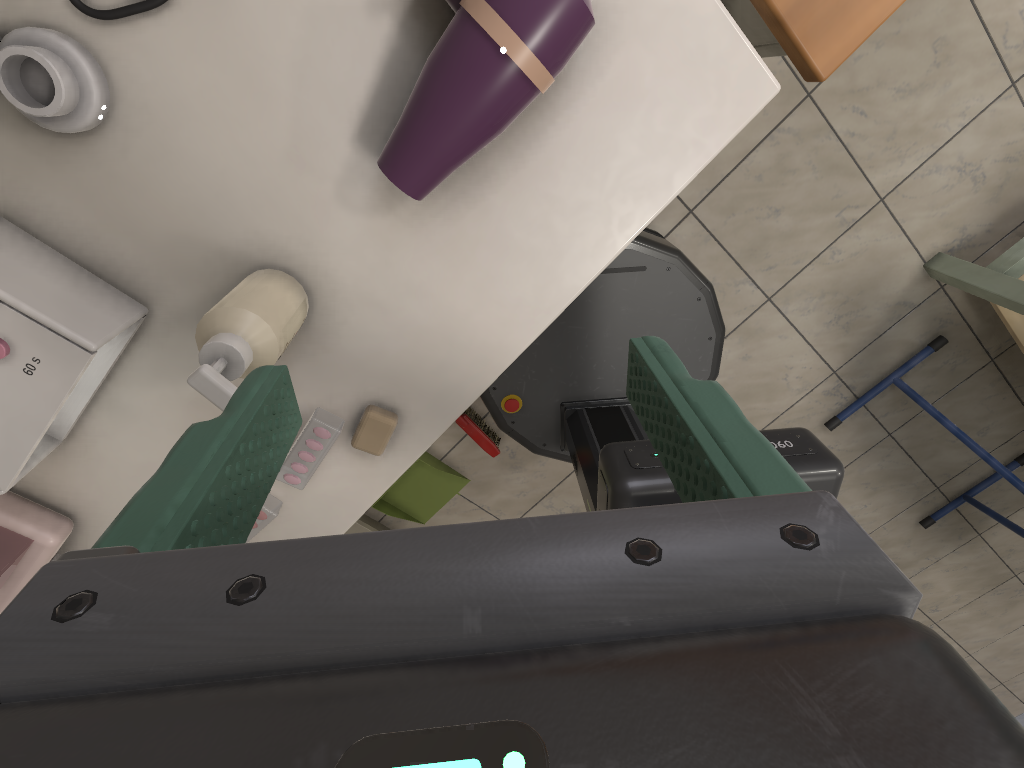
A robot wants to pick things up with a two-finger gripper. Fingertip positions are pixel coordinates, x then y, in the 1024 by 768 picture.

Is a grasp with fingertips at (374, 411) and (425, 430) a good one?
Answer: No

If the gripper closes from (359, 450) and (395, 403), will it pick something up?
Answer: Yes

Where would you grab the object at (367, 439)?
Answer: [[349, 416], [400, 435]]

